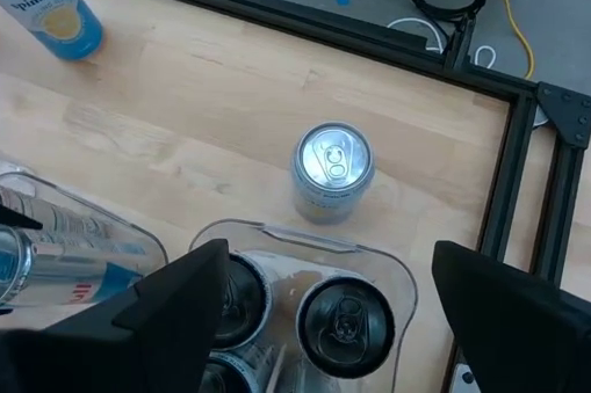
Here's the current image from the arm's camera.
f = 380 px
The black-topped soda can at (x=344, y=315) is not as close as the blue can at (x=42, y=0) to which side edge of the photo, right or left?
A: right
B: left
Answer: B
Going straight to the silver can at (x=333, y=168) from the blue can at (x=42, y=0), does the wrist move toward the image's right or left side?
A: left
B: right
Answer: B
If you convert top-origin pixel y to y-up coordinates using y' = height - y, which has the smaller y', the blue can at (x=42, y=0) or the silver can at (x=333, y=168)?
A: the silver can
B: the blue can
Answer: A
